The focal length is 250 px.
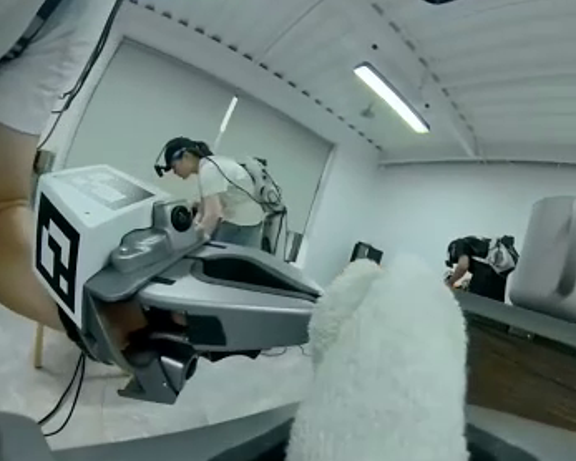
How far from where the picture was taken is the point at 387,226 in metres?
4.61

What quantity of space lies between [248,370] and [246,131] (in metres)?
3.96

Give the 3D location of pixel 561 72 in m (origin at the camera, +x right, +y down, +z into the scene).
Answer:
(2.436, -1.753, 1.325)

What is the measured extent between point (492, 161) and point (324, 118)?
10.023 feet

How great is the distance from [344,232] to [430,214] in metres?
1.83

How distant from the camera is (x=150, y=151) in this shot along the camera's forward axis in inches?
157.77

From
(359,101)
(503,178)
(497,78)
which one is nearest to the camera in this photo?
(497,78)

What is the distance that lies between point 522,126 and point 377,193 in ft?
9.99

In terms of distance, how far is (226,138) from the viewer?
435.5 centimetres

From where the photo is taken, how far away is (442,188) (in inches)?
145.58

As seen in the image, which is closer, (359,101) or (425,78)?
(425,78)

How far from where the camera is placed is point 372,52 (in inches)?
106.79

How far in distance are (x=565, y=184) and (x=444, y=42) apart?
7.869 feet

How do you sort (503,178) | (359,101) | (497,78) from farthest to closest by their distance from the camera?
(359,101) > (503,178) > (497,78)

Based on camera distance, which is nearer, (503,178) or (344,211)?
(503,178)

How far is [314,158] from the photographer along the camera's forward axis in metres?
4.88

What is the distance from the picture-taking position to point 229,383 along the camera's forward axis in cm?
121.8

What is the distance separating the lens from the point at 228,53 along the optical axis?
386.7 cm

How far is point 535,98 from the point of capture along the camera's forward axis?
183.2 cm

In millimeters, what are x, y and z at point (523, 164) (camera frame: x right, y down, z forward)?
(3241, -1111, 2543)

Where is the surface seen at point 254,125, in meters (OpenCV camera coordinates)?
(-0.629, -1.820, 4.451)

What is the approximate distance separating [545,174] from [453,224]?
157.8cm
